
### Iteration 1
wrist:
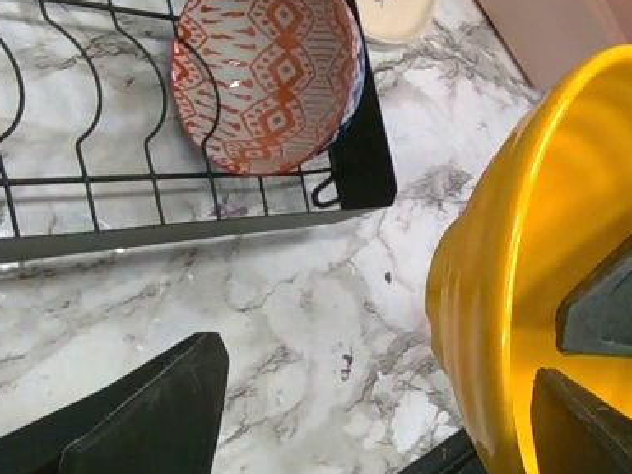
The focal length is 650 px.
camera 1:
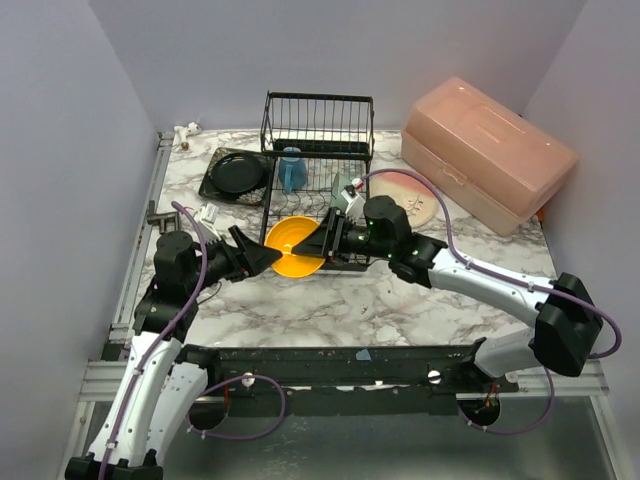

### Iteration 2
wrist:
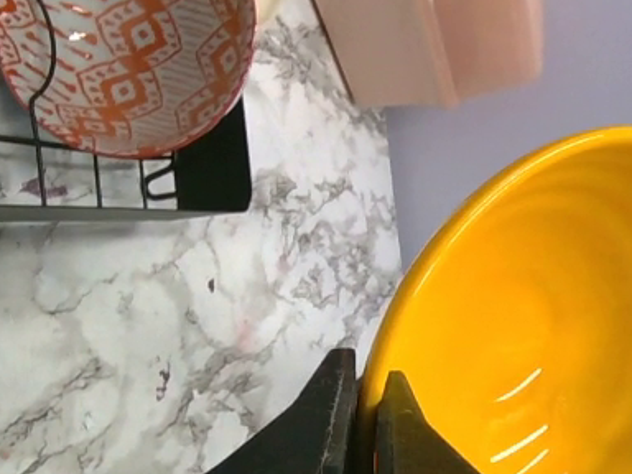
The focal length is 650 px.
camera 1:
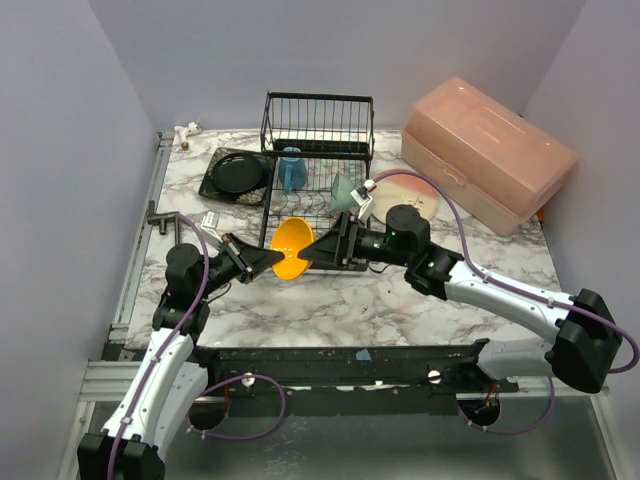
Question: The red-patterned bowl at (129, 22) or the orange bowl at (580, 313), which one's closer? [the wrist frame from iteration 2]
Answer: The orange bowl.

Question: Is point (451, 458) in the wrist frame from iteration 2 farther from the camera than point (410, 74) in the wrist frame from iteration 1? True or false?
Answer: False.

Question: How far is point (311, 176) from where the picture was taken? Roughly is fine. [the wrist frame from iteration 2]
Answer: 64 centimeters.

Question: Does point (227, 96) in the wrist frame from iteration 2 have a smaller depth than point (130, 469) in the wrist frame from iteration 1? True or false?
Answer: False.

